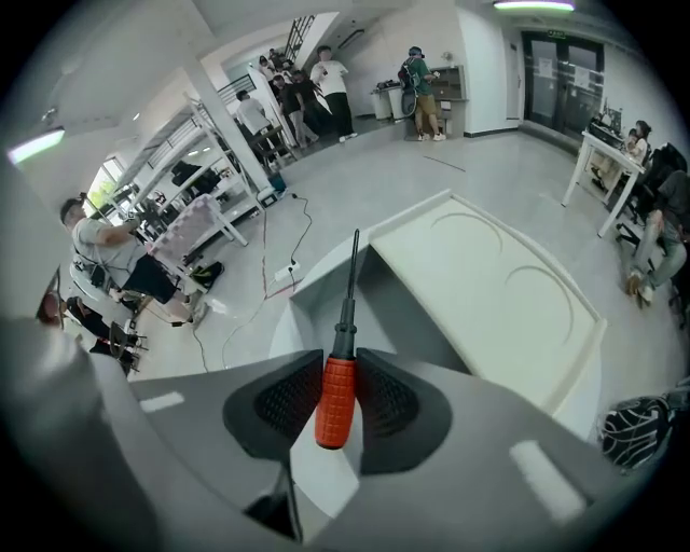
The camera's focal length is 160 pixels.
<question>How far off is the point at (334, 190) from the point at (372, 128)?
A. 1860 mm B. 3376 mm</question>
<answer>A</answer>
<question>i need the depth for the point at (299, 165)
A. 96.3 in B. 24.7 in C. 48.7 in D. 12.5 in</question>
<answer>A</answer>
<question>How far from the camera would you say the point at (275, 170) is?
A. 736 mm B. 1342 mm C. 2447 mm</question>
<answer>C</answer>
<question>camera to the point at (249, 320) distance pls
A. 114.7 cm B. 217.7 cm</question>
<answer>A</answer>
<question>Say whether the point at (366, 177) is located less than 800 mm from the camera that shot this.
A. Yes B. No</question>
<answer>B</answer>
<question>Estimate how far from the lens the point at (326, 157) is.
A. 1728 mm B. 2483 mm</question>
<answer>B</answer>
